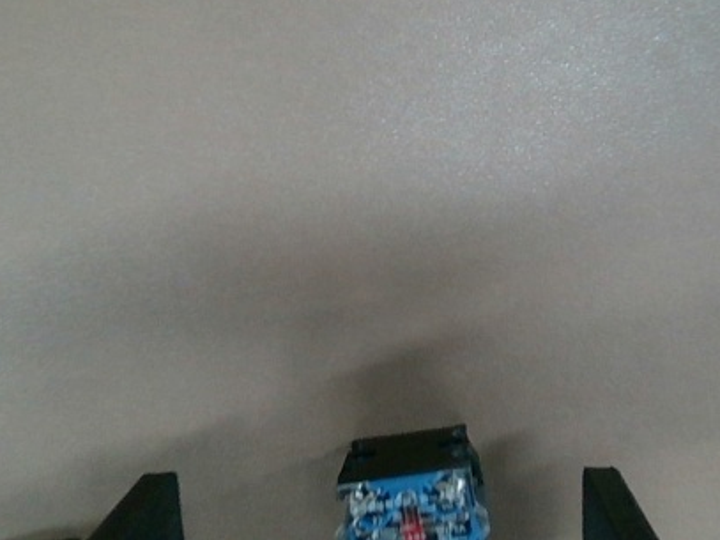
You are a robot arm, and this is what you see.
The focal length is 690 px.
Query: how far away is the red button at (411, 539) from the camera in this shot
(in centimeters) Roughly is fine.
Result: It's about 16 centimetres away.
Query: Which vertical adjustment, up or down in the camera picture, aims the jaws straight at the red button at (411, 539)?
Result: Down in the wrist-cam view.
